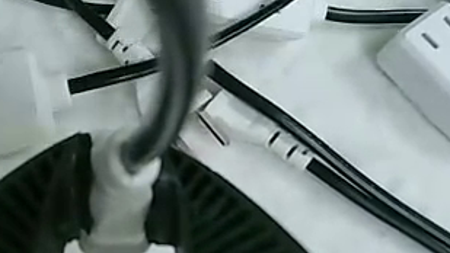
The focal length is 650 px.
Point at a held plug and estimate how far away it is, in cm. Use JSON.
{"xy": [114, 221], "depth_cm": 12.2}
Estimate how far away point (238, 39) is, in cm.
24.1
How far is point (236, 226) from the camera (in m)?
0.11
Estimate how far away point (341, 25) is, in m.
0.25
